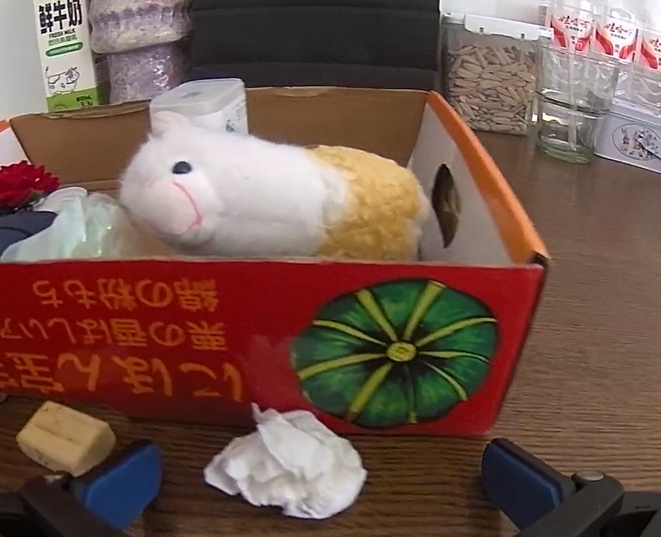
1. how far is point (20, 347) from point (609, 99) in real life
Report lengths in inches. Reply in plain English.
The distance separating point (609, 99) and point (20, 347) is roughly 20.5 inches.
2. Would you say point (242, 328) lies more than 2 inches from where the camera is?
Yes.
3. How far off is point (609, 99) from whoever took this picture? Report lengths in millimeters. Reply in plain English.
Point (609, 99) is at a depth of 427 millimeters.
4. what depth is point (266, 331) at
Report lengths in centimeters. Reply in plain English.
Point (266, 331) is at a depth of 13.6 centimeters.
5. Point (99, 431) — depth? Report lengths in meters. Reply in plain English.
Point (99, 431) is at a depth of 0.147 meters.
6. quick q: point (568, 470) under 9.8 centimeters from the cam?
No.
